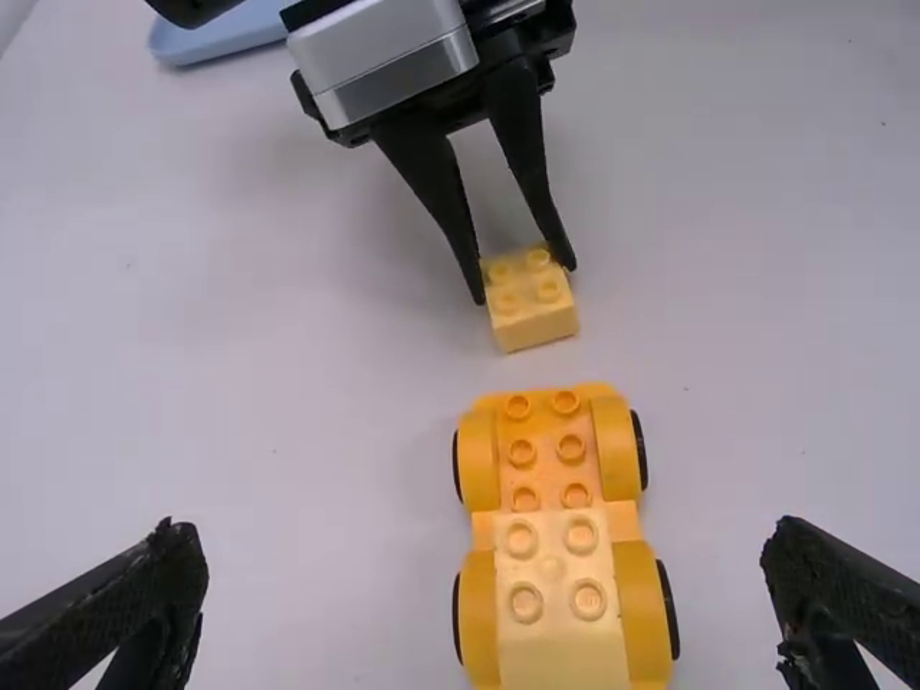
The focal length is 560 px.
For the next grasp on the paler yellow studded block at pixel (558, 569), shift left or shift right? Right!
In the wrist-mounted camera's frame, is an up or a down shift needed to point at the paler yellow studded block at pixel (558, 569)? Go down to aim at the paler yellow studded block at pixel (558, 569).
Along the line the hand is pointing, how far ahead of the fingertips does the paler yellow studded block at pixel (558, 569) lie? Approx. 0.035 m.
